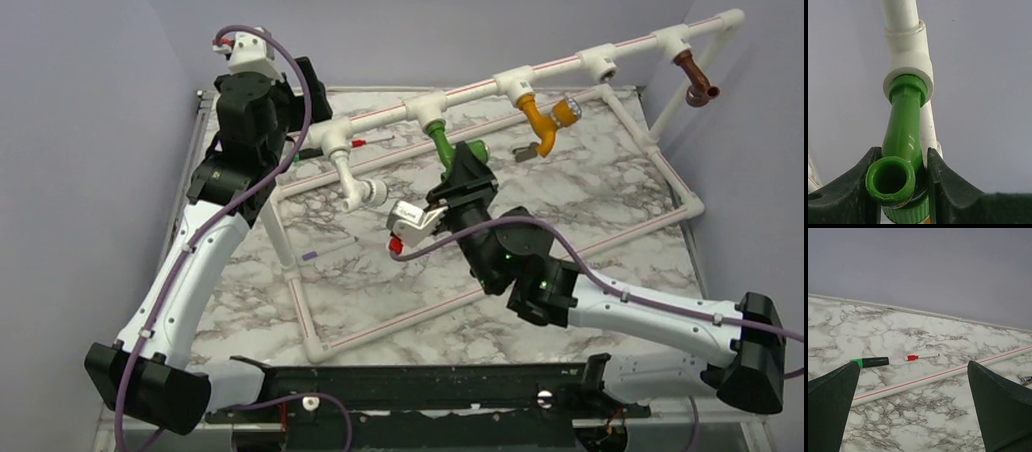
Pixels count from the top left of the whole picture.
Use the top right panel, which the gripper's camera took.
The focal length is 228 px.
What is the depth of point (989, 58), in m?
0.589
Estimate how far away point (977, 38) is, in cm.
57.1
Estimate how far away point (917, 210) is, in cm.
12.7
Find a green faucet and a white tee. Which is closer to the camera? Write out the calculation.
Green faucet: at (903, 127), depth: about 12.4 cm
White tee: at (909, 58), depth: about 16.5 cm
Compare the depths: 12.4 < 16.5
Closer: green faucet
